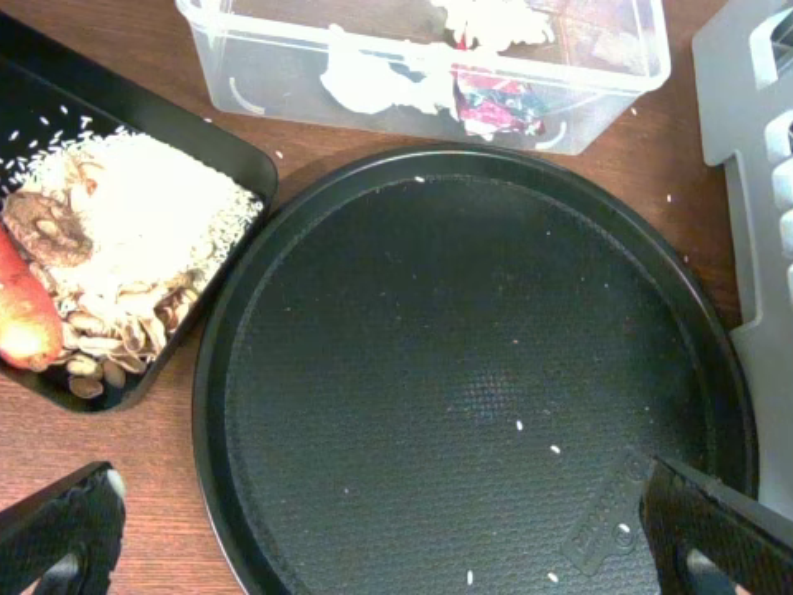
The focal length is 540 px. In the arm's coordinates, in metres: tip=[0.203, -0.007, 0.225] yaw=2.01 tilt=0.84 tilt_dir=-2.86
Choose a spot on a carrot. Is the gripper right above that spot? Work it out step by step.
Carrot: at (2, 276)
Going straight down, the gripper lands at: (314, 500)
Gap right in the picture ~ -0.179 m
Gap up in the picture ~ 0.111 m
Picture right, in the arm's axes = (cos(yaw), sin(yaw)) = (cos(2.01), sin(2.01)) = (-0.425, 0.905)
Picture up, in the arm's axes = (-sin(yaw), cos(yaw)) = (-0.905, -0.425)
Move = gap right * picture right + gap up * picture up = -0.179 * (-0.425, 0.905) + 0.111 * (-0.905, -0.425) = (-0.024, -0.209) m
New position = tip + move = (0.203, -0.007) + (-0.024, -0.209) = (0.179, -0.216) m
Distance to move = sqrt((-0.024)**2 + (-0.209)**2) = 0.210 m
Lined up (within 0.02 m)? 0.210 >= 0.02, so no
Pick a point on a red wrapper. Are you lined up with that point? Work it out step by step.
Red wrapper: at (499, 101)
Going straight down, the gripper lands at: (314, 500)
Gap right in the picture ~ 0.106 m
Gap up in the picture ~ 0.255 m
Picture right, in the arm's axes = (cos(yaw), sin(yaw)) = (cos(2.01), sin(2.01)) = (-0.425, 0.905)
Picture up, in the arm's axes = (-sin(yaw), cos(yaw)) = (-0.905, -0.425)
Move = gap right * picture right + gap up * picture up = 0.106 * (-0.425, 0.905) + 0.255 * (-0.905, -0.425) = (-0.276, -0.012) m
New position = tip + move = (0.203, -0.007) + (-0.276, -0.012) = (-0.073, -0.019) m
Distance to move = sqrt((-0.276)**2 + (-0.012)**2) = 0.276 m
Lined up (within 0.02 m)? 0.276 >= 0.02, so no
